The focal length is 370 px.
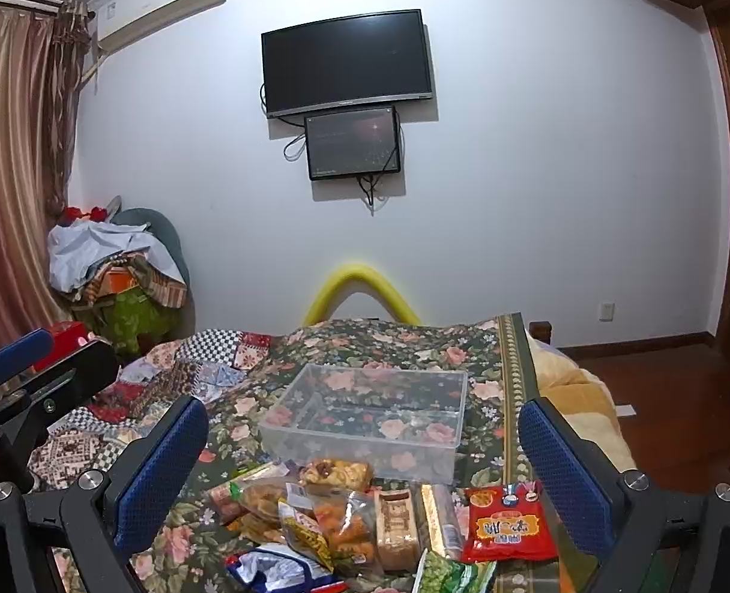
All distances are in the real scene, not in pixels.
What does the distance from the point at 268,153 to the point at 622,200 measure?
169.1cm

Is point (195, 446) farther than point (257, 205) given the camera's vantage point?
No

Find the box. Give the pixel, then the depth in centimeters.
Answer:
(367, 418), 55.0 centimeters

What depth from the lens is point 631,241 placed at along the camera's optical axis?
4.842 ft

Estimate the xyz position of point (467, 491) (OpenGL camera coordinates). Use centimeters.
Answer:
(11.6, -22.1, -36.7)

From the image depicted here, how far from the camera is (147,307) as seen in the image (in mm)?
1538

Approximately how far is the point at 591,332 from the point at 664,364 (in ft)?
1.680

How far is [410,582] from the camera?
0.271 metres

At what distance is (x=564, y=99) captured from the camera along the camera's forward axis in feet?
4.348

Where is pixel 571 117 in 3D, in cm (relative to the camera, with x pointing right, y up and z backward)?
(93.3, 81.0, -134.7)

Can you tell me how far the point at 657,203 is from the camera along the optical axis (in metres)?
1.392

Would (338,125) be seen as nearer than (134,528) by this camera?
No

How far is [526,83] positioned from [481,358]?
1322 mm

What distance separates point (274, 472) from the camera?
40.4 cm

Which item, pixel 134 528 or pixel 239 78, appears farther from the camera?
pixel 239 78

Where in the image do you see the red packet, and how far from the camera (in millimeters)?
(511, 526), 287 millimeters

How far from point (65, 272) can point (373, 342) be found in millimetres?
1530

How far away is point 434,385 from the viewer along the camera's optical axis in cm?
52.8

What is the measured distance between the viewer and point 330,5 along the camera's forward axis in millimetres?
1319
